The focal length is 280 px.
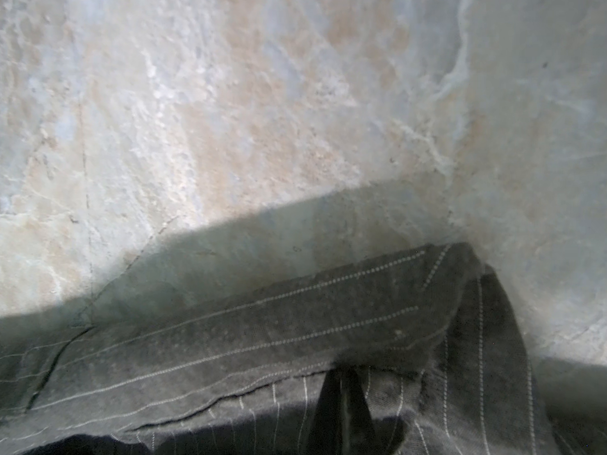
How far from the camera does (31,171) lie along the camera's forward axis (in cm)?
13.2

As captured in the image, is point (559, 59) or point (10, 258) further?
point (10, 258)

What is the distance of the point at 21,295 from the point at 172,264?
111 mm

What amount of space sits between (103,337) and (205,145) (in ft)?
0.299

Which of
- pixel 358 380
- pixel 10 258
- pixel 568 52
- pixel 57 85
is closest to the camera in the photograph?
pixel 568 52

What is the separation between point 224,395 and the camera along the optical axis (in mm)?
107

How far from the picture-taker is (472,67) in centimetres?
6.1

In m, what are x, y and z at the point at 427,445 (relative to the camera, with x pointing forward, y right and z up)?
(0.086, 0.041, -0.067)

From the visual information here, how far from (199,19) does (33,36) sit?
0.219 feet

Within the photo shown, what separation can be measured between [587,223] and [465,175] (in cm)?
3.2

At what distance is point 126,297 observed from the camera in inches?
5.49

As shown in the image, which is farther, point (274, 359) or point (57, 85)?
point (57, 85)

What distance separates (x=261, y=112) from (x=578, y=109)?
8.1cm

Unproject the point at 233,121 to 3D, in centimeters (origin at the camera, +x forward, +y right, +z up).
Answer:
(9.0, -2.1, 3.1)

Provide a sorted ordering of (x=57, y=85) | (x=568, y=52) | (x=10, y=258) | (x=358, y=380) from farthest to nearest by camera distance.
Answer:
(x=10, y=258), (x=57, y=85), (x=358, y=380), (x=568, y=52)

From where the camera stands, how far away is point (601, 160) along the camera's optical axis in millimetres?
57

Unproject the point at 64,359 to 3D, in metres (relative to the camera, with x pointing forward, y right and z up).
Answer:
(0.131, -0.100, -0.052)

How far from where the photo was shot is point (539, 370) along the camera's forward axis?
7.9 centimetres

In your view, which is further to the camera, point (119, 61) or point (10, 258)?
point (10, 258)

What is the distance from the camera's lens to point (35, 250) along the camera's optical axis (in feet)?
0.494

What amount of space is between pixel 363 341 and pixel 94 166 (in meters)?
0.118

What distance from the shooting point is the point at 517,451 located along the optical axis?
0.222 feet

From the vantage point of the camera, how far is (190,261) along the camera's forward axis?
11.7 cm
